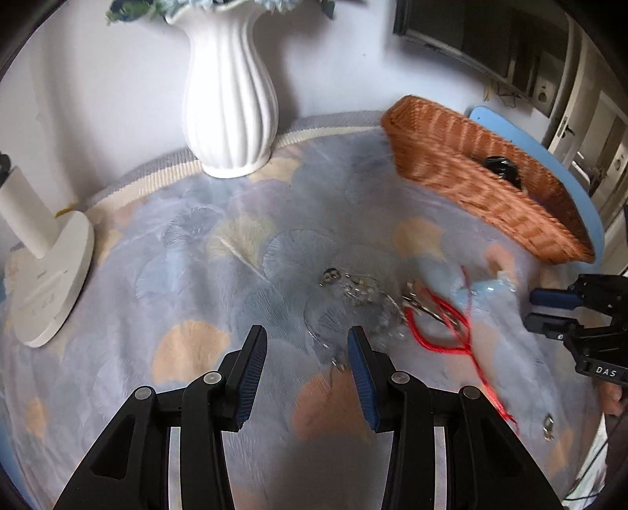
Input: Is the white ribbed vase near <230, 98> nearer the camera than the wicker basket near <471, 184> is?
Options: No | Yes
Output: Yes
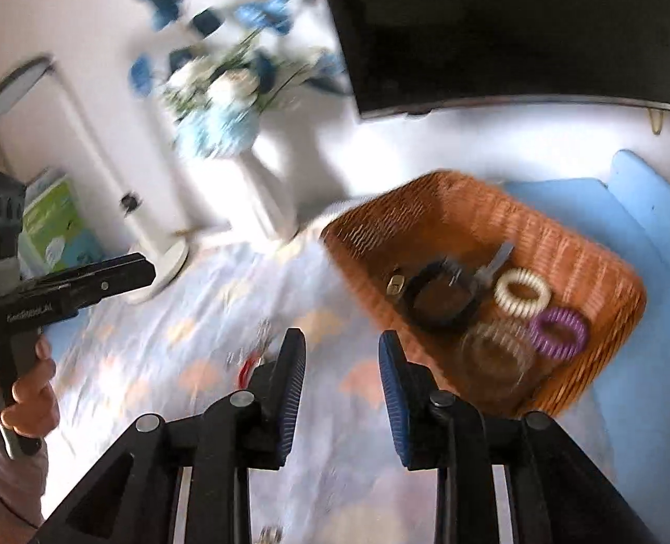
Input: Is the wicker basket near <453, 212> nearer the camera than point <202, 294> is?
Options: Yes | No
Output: Yes
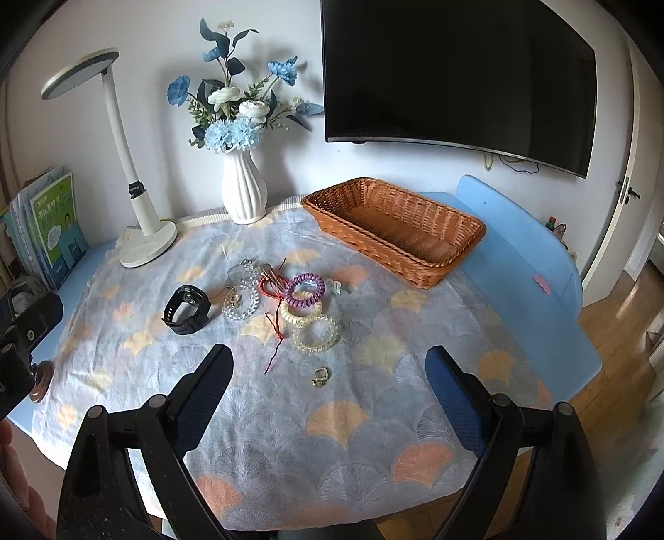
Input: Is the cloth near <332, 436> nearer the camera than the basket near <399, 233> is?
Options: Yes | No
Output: Yes
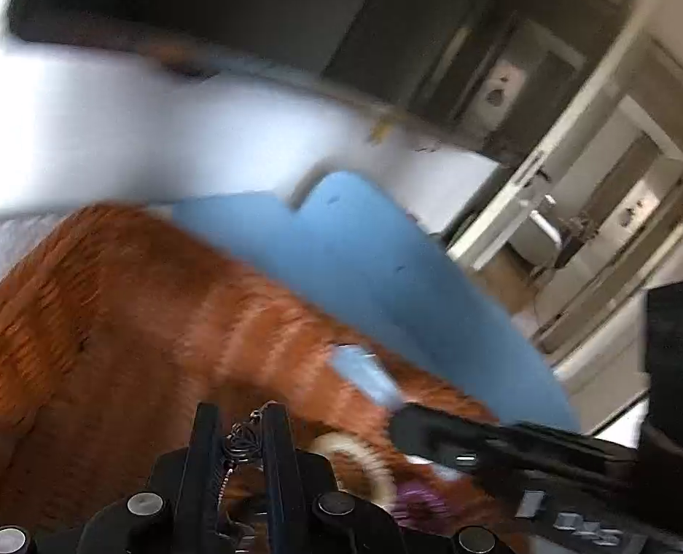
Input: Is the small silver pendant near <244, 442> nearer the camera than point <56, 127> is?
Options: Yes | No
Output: Yes
